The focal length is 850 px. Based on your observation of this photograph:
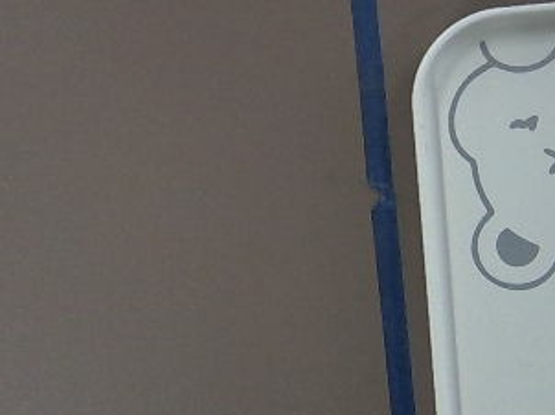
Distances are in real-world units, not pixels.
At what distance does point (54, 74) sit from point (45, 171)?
0.132ft

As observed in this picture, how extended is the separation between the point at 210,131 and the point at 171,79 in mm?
26

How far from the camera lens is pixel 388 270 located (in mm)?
348

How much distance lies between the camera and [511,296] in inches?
13.60

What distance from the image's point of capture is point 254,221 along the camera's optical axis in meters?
0.347

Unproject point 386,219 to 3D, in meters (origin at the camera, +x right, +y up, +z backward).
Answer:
(0.044, -0.005, -0.345)

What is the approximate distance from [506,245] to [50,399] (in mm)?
197

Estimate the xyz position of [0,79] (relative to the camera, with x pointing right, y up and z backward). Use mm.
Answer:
(-113, 52, -342)

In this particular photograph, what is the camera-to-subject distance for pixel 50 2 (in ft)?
1.106

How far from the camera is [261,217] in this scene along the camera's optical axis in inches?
13.65

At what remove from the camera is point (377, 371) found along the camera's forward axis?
1.159ft

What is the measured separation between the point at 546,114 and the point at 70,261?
0.199 meters

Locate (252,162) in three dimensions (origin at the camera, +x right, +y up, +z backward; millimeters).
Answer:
(-10, 18, -344)

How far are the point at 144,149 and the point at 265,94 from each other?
2.13 inches

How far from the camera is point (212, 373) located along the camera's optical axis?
14.00 inches

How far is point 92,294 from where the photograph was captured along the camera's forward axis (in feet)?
1.158

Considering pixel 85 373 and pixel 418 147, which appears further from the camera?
pixel 85 373

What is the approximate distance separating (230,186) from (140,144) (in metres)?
0.040

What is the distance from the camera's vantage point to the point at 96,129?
34.4cm
